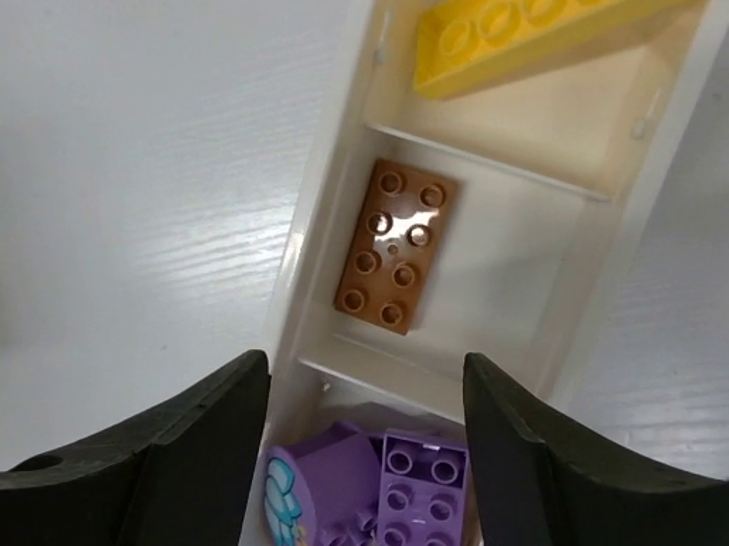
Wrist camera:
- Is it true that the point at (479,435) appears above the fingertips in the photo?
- No.
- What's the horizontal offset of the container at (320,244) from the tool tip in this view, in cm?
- From here, 1.6cm left.
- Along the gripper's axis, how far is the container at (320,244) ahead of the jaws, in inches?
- It's 2.1in.
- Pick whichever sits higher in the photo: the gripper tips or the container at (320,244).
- The container at (320,244) is higher in the photo.
